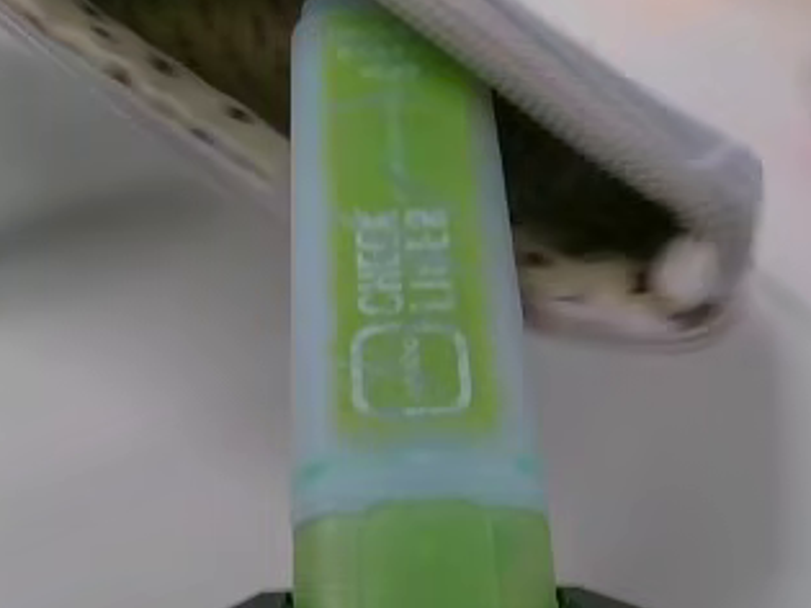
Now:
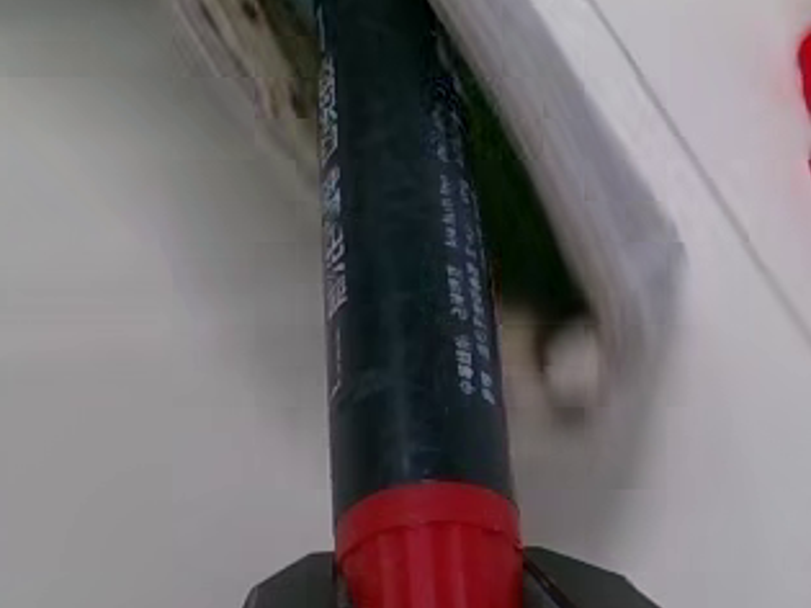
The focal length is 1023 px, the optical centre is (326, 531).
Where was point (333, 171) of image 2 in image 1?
moved
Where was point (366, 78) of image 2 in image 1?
moved
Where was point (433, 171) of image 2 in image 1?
moved
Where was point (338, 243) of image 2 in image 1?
moved
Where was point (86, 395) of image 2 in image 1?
out of view
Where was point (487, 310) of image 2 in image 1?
on the gripper
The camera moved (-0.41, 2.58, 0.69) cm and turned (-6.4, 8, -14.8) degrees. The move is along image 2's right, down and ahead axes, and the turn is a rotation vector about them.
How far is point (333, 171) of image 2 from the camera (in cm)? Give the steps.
Same point in image 1: it moved, so can't triangulate
Depth ≈ 11.9 cm
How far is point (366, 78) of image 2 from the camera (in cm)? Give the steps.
Same point in image 1: it moved, so can't triangulate
Depth ≈ 12.2 cm
